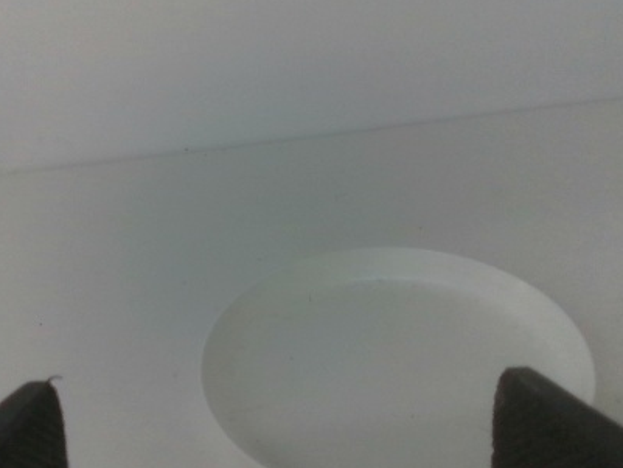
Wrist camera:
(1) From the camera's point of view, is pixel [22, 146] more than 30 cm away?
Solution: yes
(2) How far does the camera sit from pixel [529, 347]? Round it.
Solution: 36 cm
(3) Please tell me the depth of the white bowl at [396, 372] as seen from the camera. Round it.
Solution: 35 cm
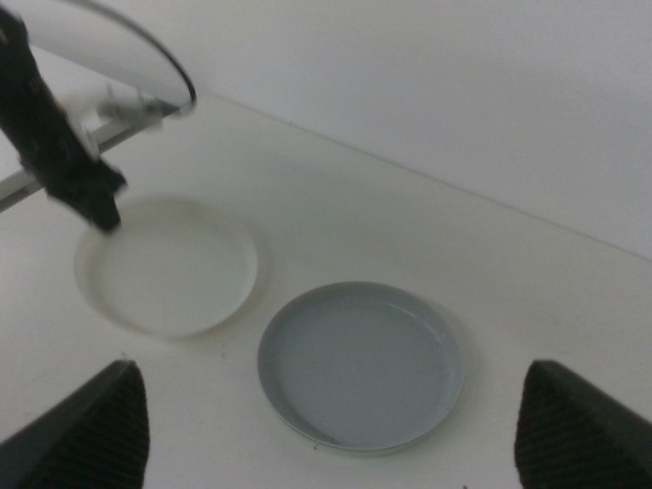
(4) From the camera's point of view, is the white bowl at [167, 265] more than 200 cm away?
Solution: no
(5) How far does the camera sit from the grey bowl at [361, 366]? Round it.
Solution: 57 cm
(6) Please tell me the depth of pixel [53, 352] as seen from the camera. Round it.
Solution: 58 cm
